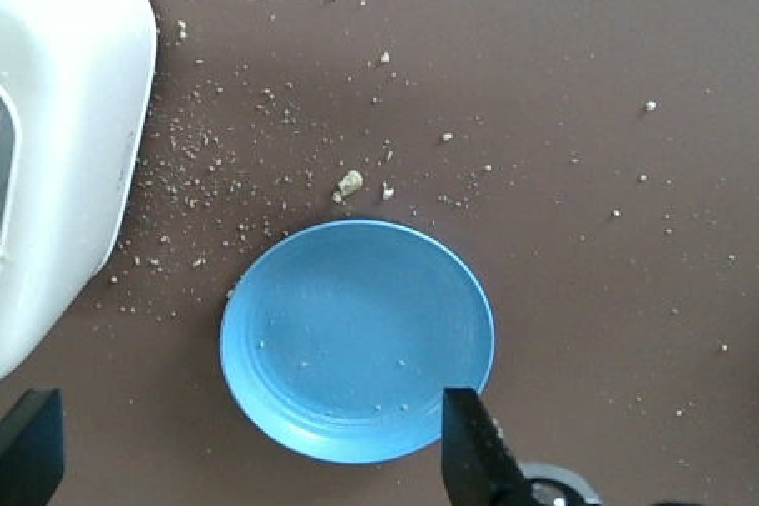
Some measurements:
1. In the real world, how wide is the blue plate near column 358, row 318?
0.194 m
2. If you measured straight from the toaster near column 17, row 42 to the blue plate near column 358, row 318 with a ruler, what would you get?
0.312 m
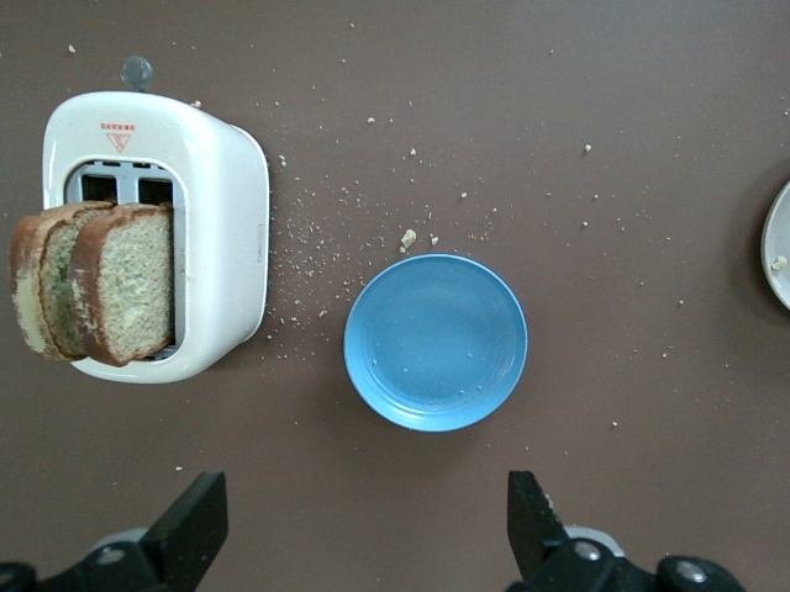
3. If you measured straight from the blue plate near column 435, row 344 to the toaster near column 127, row 147 with a ruler, what would you get?
0.342 m
